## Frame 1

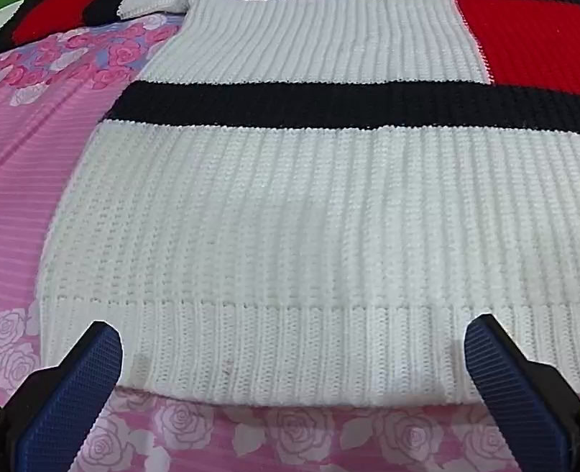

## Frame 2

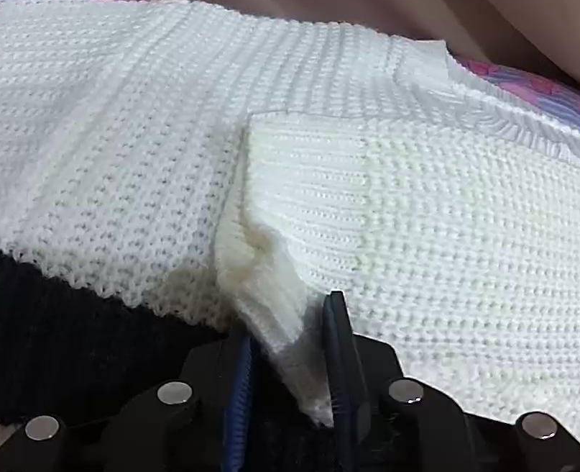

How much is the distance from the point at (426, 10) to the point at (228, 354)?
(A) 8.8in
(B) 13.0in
(A)
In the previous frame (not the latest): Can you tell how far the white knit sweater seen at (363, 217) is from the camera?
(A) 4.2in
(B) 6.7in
(B)
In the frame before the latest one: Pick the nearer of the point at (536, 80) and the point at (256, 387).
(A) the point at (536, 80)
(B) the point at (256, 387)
(B)
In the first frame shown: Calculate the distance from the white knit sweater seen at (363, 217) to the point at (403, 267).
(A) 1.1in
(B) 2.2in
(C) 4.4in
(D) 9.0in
(A)
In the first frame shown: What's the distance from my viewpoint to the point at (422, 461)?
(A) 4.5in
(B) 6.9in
(A)
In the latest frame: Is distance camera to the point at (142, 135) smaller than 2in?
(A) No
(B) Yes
(A)
